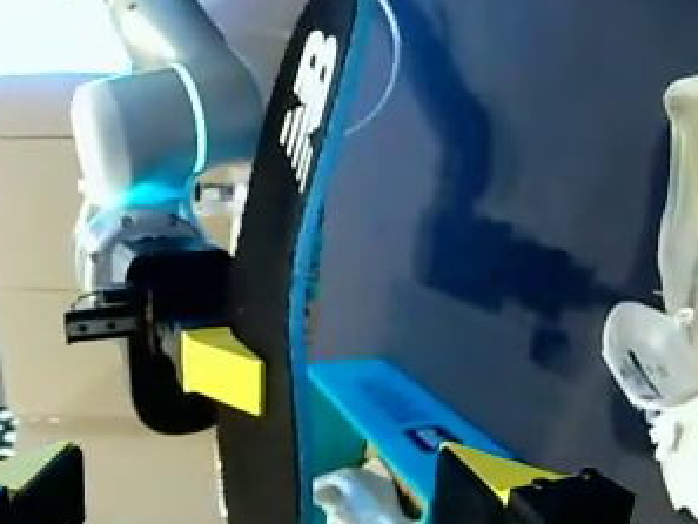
larger camera distance the spot at pixel (285,468) or the spot at pixel (3,10):
The spot at pixel (3,10)
sensor-to-spot at pixel (544,19) distance:
46.2 cm
nearer of the spot at pixel (90,421) and the spot at pixel (640,175):
The spot at pixel (640,175)
3D distance between the spot at pixel (3,10) and the spot at pixel (640,175):
175.7 cm
distant one of the spot at pixel (447,15), the spot at pixel (92,346):
The spot at pixel (92,346)
distance from the spot at pixel (90,421) to the spot at pixel (92,346):
53.5 cm
